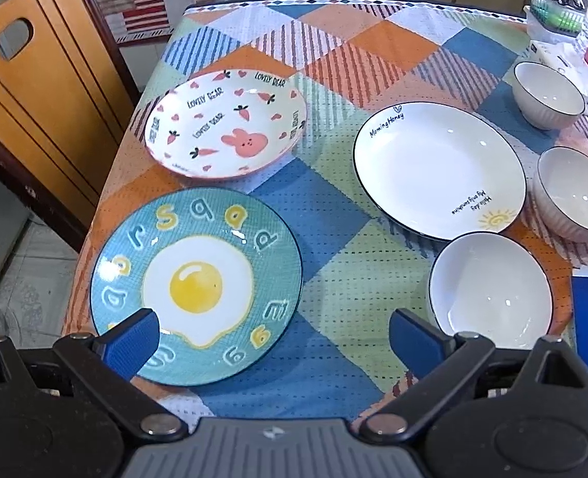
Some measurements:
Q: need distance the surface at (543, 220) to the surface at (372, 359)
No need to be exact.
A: About 24 cm.
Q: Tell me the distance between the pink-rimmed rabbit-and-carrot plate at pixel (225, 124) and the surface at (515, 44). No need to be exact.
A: About 58 cm.
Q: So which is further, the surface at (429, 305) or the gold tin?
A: I can't answer that: there isn't a gold tin in the photo.
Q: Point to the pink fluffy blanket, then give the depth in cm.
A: I can't tell, because I don't see any pink fluffy blanket.
